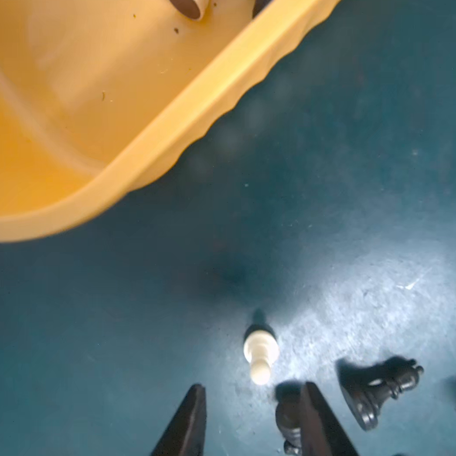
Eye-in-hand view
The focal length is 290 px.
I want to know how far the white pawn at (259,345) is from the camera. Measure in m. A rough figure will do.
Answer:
About 0.13 m
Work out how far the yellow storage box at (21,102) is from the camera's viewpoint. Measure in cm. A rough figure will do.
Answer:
About 12 cm
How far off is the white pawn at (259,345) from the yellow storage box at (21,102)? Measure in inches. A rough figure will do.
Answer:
About 6 in
